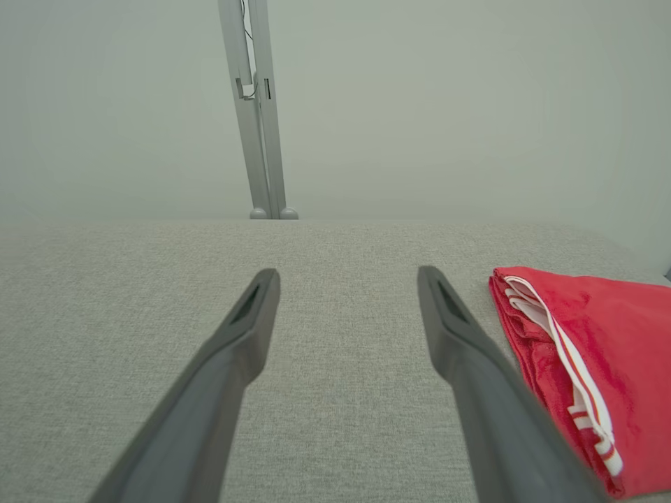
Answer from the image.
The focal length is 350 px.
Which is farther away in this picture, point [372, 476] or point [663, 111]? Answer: point [663, 111]
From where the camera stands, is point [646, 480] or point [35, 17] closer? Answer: point [646, 480]
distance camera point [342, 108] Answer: approx. 64.7 cm
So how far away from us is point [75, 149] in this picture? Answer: approx. 71.5 cm
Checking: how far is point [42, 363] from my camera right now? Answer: approx. 25.7 cm
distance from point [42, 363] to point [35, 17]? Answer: approx. 67.5 cm
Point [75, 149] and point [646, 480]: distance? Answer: approx. 96.4 cm
